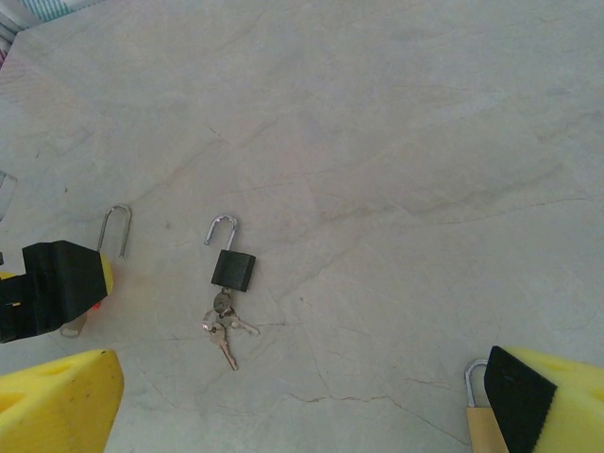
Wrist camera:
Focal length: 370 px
If the arm must approach the brass padlock at pixel 477,419 from the side without crossing over the black padlock at pixel 233,269 in the image, should it come from the left or right?
right
Suppose a radar at the camera lens pinged once. Would the echo off the black padlock at pixel 233,269 arrive before the echo off the brass padlock at pixel 477,419?
no
If you set aside whichever of the black padlock at pixel 233,269 and the brass padlock at pixel 477,419 is farther from the camera, is the black padlock at pixel 233,269 what remains?
no
Would light from a torch held at the brass padlock at pixel 477,419 have to travel left or right across the picture to reach the black padlock at pixel 233,269?
left
